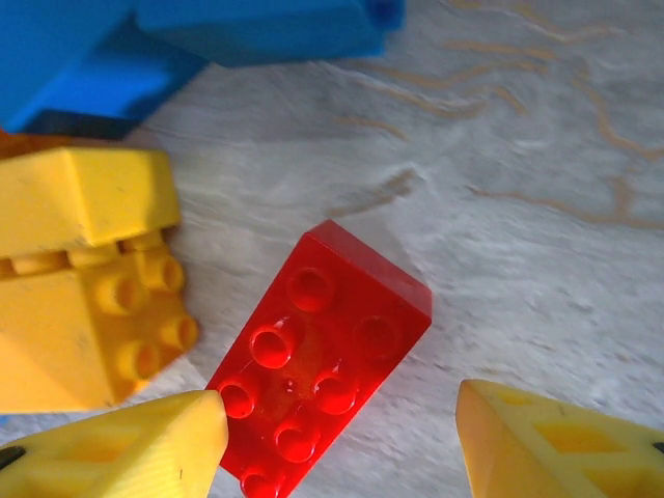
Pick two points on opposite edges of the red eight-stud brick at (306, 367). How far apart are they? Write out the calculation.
Actual span ≈ 3.2 cm
Edges: (248, 320), (359, 410)
Apparent span = √((359 - 248)² + (410 - 320)²) = 143 px
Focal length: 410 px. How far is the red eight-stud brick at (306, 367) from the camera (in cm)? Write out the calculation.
Distance from the camera = focal length · actual span / apparent span = 410 · 3.2 / 143 = 9.2 cm
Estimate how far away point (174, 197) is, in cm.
10.8
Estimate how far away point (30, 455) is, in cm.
6.2
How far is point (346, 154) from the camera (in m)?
0.096
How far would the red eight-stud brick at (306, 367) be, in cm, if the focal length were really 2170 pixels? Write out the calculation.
Distance from the camera = focal length · actual span / apparent span = 2170 · 3.2 / 143 = 48.6 cm
